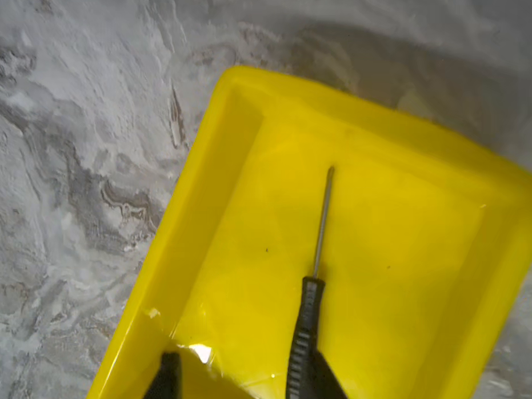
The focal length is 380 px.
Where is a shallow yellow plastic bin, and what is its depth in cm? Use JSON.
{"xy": [439, 216], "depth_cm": 25.2}
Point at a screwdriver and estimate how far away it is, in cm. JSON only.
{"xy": [306, 332], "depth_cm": 25.9}
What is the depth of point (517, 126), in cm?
24.8
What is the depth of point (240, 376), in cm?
27.8
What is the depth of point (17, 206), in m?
0.386
